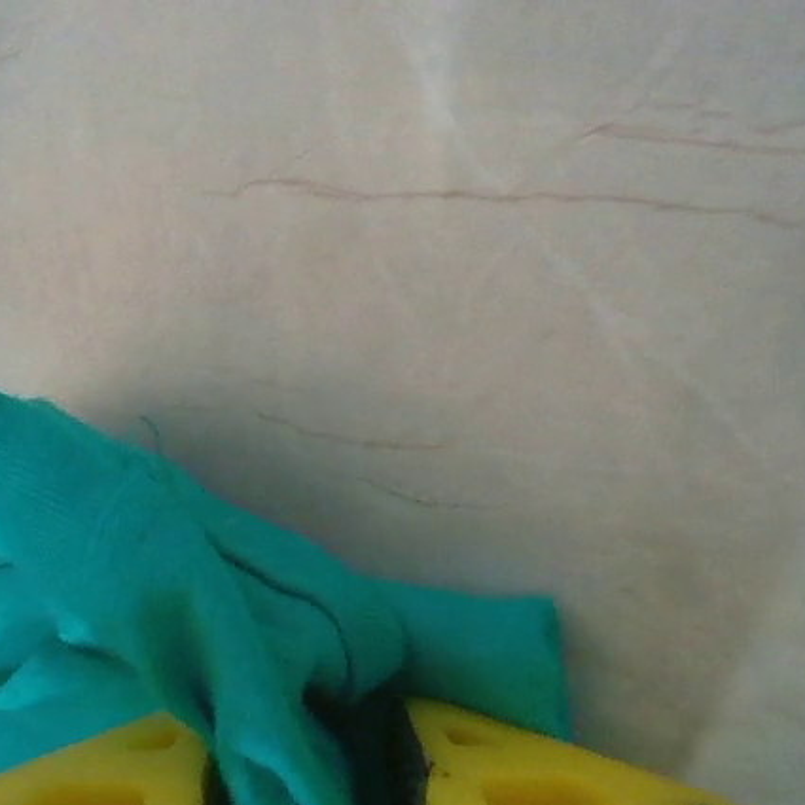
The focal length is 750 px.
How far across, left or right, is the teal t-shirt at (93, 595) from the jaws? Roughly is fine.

25 mm left

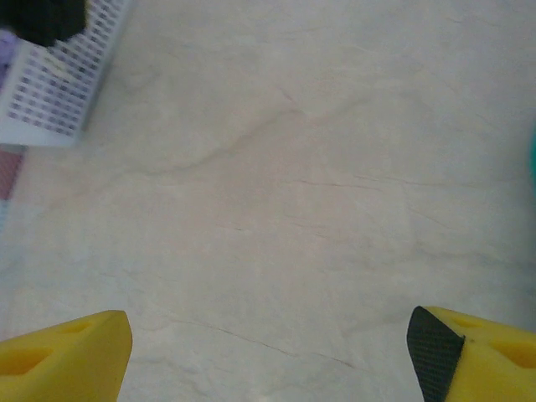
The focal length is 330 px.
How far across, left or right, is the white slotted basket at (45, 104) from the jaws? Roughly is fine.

272 mm left

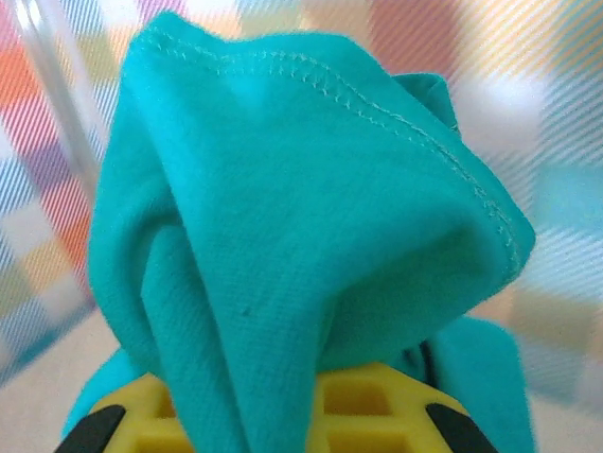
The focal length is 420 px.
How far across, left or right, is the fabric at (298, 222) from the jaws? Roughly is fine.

3 mm right

